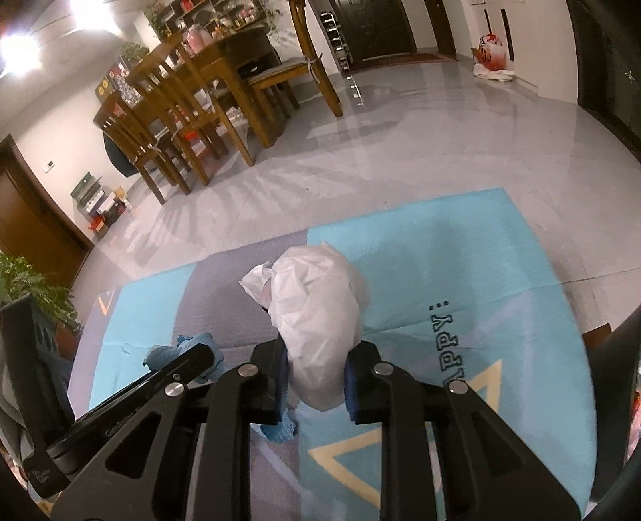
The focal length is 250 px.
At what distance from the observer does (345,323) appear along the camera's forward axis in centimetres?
8.9

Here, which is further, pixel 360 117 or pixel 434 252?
pixel 360 117

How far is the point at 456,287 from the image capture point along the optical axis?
17.2 centimetres

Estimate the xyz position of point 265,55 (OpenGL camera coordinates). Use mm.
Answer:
(-416, 1609, -1403)

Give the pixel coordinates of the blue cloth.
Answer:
[180,349]

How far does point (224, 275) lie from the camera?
0.889ft

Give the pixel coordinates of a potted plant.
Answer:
(28, 289)

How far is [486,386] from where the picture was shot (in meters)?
0.120

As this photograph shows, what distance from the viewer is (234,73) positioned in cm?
100.1

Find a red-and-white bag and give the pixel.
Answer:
(491, 56)

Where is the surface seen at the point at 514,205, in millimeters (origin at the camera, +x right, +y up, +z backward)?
(207, 58, -194)

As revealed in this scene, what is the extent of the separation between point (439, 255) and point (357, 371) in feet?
0.504

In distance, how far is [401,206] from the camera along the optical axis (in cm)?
24.5

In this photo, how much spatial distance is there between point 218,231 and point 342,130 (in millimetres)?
825

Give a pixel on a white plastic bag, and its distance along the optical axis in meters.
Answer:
[317,321], 0.087 meters

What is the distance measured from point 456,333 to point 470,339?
1.1cm

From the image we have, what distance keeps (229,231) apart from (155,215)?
99.8cm

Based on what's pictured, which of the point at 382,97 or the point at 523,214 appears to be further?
the point at 382,97

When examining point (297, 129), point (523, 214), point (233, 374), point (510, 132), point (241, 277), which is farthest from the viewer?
point (297, 129)

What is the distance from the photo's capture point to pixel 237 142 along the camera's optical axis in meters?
1.169

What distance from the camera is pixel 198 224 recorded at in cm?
108.9
